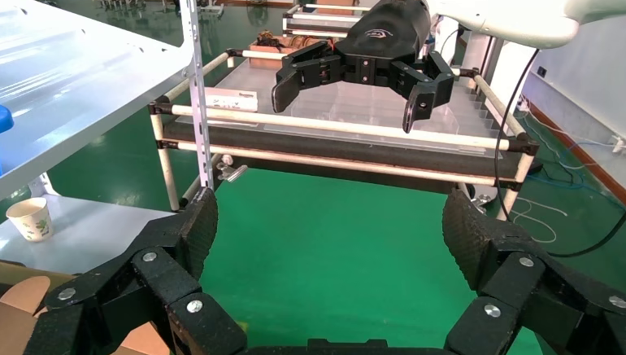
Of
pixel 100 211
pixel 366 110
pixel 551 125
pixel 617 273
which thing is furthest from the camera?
pixel 551 125

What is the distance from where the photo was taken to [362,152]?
1.009m

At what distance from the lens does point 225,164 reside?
1.092 metres

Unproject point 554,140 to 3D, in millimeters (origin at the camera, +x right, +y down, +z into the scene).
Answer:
(1877, -288, 2735)

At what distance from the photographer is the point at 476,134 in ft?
3.445

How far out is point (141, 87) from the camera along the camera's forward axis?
1.820ft

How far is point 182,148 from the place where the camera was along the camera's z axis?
1.080 metres

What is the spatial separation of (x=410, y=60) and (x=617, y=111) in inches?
100.55

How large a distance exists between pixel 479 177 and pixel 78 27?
995 mm

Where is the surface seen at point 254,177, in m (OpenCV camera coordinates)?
(-0.137, 0.001, 0.824)

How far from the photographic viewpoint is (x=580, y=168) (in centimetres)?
240.4

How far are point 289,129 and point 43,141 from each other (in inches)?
27.91

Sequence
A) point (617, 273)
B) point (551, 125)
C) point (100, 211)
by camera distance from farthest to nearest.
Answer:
point (551, 125), point (617, 273), point (100, 211)

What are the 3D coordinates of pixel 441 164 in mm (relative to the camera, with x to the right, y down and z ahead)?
(354, -37, 977)

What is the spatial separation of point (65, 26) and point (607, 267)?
2271 mm

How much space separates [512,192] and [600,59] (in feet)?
6.971

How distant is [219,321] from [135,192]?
2183mm

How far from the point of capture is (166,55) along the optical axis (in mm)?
701

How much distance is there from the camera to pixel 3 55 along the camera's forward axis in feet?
1.938

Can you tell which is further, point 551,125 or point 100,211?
point 551,125

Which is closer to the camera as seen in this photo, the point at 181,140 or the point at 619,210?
the point at 181,140

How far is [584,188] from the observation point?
2.213 m
